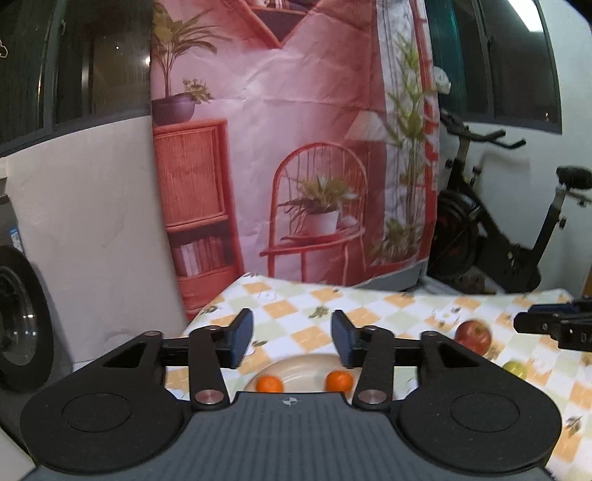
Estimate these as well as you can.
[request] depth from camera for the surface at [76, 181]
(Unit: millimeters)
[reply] That's 783 millimeters.
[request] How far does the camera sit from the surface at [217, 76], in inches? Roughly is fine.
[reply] About 26 inches.
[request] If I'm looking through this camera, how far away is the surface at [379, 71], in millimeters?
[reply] About 892 millimeters.
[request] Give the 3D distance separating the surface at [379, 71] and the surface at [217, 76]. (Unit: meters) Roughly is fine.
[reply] I get 0.65 meters.
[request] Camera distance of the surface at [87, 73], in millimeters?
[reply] 755 millimeters.
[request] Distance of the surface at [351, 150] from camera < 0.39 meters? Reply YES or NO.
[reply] NO.
